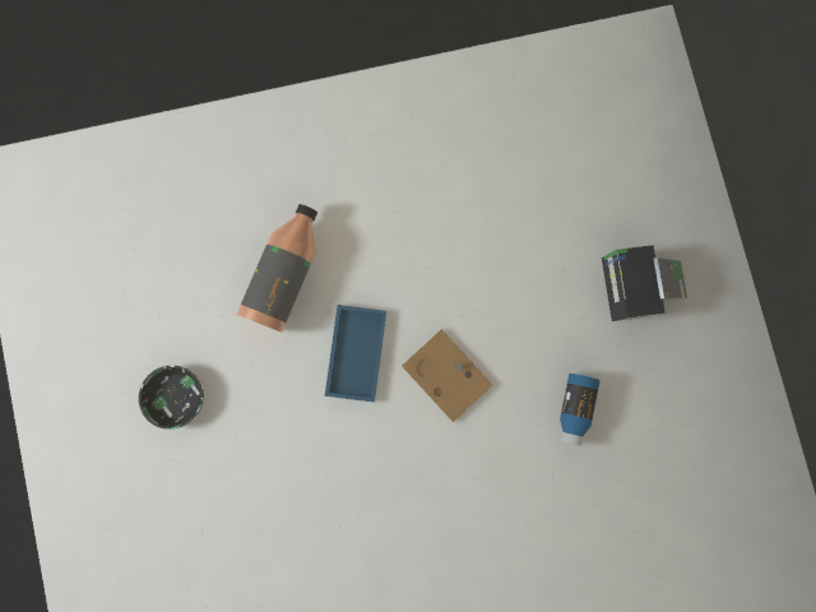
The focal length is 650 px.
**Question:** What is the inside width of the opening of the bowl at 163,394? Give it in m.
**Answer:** Approx. 0.084 m

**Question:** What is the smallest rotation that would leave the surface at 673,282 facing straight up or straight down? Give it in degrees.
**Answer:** Approx. 47 degrees

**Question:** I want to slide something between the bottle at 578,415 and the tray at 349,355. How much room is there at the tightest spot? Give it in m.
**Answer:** Approx. 0.270 m

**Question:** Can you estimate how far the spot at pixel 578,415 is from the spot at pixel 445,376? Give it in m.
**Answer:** Approx. 0.195 m

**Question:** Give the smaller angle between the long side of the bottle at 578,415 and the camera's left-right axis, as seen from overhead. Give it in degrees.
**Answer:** Approx. 77 degrees

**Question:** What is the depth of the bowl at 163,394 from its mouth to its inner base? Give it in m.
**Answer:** Approx. 0.022 m

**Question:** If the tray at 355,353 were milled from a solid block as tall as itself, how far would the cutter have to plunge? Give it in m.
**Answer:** Approx. 0.009 m

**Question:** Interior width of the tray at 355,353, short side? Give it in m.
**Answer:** Approx. 0.061 m

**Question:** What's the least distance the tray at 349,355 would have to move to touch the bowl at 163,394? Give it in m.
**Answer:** Approx. 0.172 m

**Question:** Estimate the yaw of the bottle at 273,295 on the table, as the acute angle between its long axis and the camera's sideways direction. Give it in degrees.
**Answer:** Approx. 68 degrees

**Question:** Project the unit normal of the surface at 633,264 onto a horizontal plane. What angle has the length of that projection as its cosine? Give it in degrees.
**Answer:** Approx. 90 degrees

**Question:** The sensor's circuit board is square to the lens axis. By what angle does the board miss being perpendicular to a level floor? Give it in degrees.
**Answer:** Approx. 84 degrees

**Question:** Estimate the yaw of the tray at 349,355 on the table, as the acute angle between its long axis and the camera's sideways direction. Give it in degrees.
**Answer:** Approx. 83 degrees

